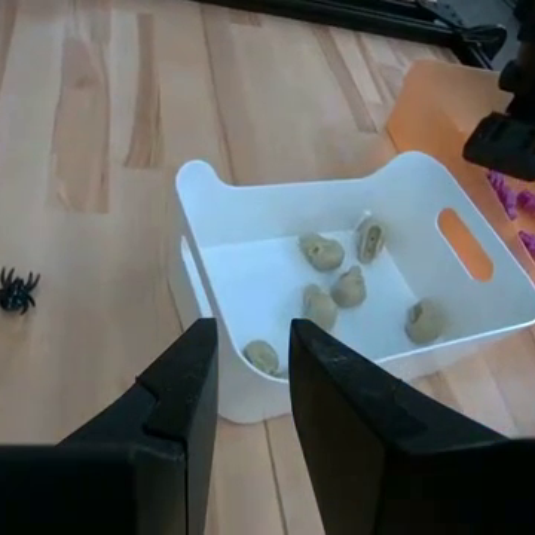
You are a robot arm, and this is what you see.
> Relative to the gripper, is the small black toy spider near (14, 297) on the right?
no
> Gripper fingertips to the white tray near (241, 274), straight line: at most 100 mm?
no
